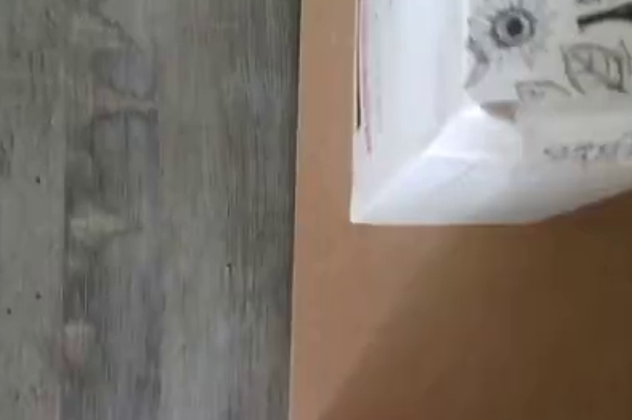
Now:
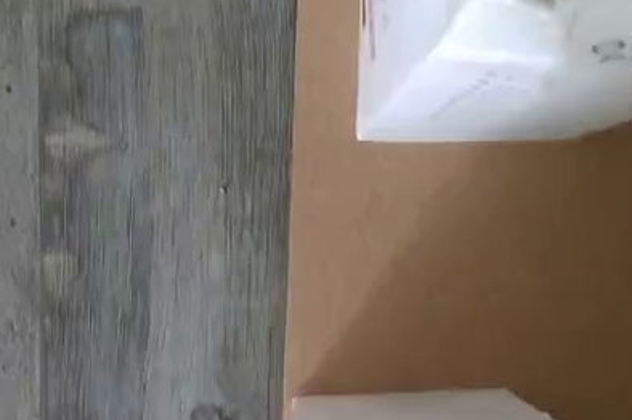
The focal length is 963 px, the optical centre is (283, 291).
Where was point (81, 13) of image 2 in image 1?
[103, 114]
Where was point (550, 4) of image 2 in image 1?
[514, 120]
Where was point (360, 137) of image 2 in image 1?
[354, 220]
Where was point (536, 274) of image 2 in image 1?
[507, 338]
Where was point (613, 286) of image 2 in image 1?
[573, 348]
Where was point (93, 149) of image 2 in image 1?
[112, 232]
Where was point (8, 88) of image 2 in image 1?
[38, 179]
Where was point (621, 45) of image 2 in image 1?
[565, 149]
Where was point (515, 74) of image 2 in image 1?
[488, 168]
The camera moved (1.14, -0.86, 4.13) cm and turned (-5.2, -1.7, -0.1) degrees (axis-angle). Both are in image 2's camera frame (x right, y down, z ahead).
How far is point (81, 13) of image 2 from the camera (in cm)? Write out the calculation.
In image 1: (103, 114)
Lens distortion: small
With the camera's turn undone = (103, 114) rotated by (5.2, 1.7, 0.1) degrees = (129, 23)
Disparity in x = 129 - 81 = 48 px
Pixels from centre = 129 - 283 = -154 px
Depth = (focal length · move right - pixels from centre · move ahead) / disparity = (963 · 1.14 - (-154) · 4.13) / 48 = (1097.82 - (-636.02)) / 48 = 1733.84 / 48 = 36.1 cm
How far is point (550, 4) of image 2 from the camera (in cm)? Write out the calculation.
In image 1: (514, 120)
Lens distortion: small
With the camera's turn undone = (514, 120) rotated by (5.2, 1.7, 0.1) degrees = (550, 27)
Disparity in y = 27 - 4 = 23 px
Pixels from centre = 27 - 291 = -264 px
Depth = (focal length · move down - pixels from centre · move ahead) / disparity = (963 · (-0.86) - (-264) · 4.13) / 23 = (-828.18 - (-1090.32)) / 23 = 262.14 / 23 = 11.4 cm
